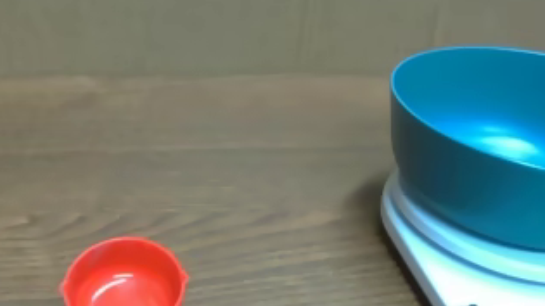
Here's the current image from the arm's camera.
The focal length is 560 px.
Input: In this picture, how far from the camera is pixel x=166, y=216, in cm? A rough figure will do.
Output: 39 centimetres
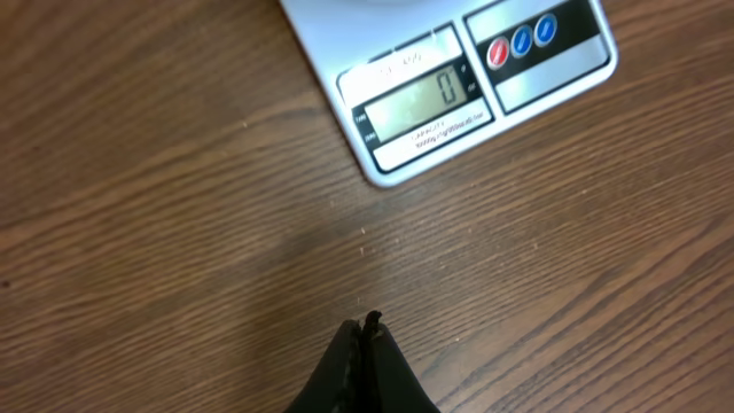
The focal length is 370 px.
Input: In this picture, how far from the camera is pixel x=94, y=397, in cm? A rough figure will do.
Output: 20 centimetres
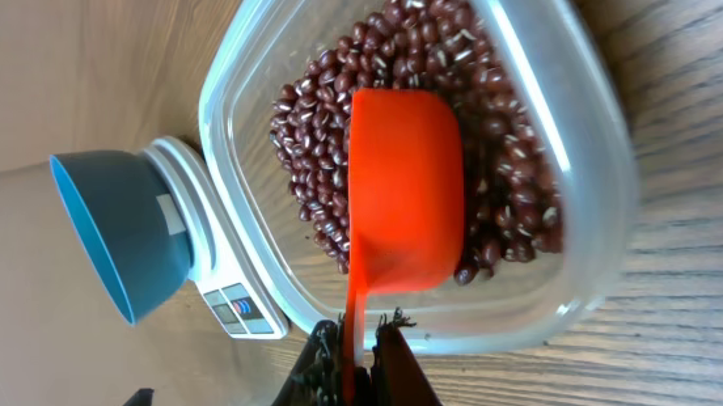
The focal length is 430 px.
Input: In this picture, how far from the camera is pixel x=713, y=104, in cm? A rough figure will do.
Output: 11 centimetres
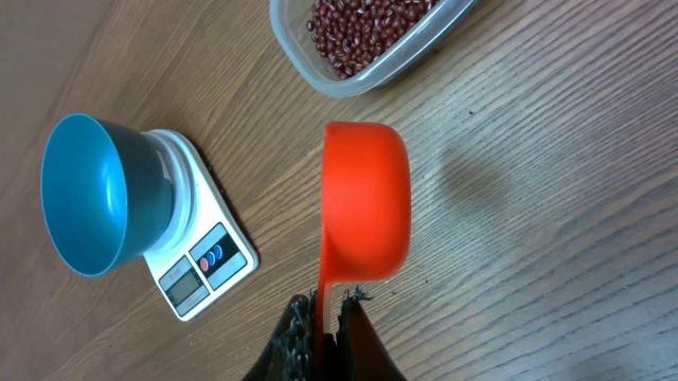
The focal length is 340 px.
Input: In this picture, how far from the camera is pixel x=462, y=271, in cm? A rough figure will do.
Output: 27 centimetres
